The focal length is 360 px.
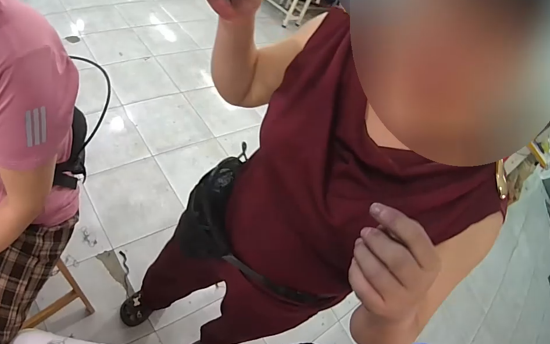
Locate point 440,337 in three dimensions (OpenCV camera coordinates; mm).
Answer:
(1263, 1127, 2188)

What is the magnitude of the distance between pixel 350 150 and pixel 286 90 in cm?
12.6

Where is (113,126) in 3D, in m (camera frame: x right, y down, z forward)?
(-0.901, -0.267, 1.869)

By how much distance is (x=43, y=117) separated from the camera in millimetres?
365

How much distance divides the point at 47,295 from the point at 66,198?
947mm

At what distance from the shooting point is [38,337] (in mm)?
536

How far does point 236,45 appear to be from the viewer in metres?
0.526

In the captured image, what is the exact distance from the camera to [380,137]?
44.5 centimetres

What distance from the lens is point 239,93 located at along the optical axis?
621 mm

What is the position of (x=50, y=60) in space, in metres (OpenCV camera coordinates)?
(-0.262, -0.141, 0.355)

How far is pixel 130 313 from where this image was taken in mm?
1260

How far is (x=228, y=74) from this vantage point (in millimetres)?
579

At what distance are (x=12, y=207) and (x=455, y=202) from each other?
60.5 centimetres

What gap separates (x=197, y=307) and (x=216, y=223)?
1024 mm

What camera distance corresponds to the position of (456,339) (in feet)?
7.055

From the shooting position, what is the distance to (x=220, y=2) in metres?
0.438
